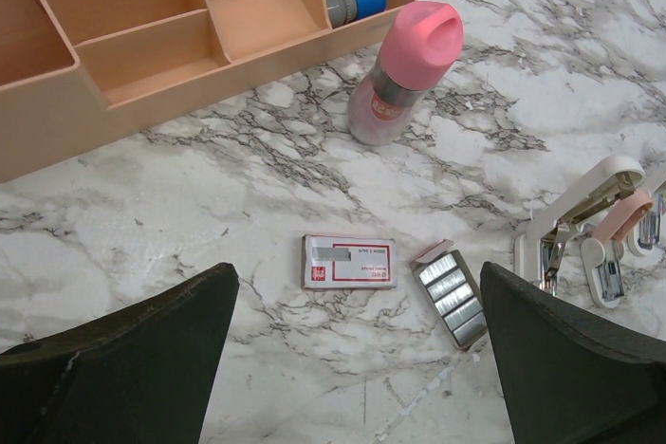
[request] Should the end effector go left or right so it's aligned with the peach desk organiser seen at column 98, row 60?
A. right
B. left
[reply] B
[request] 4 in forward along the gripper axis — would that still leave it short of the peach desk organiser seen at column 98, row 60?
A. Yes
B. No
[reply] A
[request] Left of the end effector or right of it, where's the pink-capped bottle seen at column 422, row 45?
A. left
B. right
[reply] B
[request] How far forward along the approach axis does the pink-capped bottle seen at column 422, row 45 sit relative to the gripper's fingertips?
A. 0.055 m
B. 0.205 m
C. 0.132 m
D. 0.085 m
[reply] C
